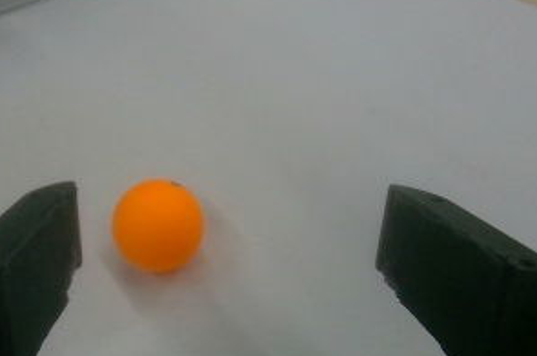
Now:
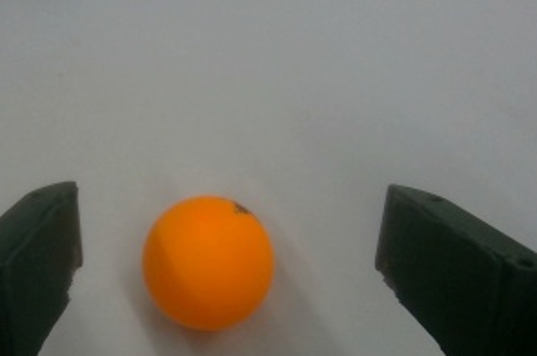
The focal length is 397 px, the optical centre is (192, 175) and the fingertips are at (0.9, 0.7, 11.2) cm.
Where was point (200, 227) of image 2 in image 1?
[155, 200]
